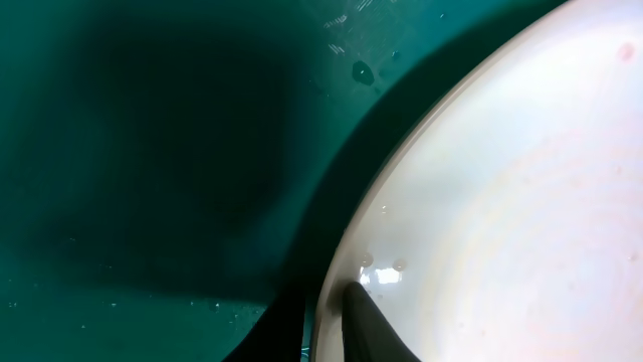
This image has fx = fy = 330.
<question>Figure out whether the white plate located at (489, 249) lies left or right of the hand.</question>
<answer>Right.</answer>
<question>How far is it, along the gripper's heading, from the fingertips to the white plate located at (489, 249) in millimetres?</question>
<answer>6 millimetres.</answer>
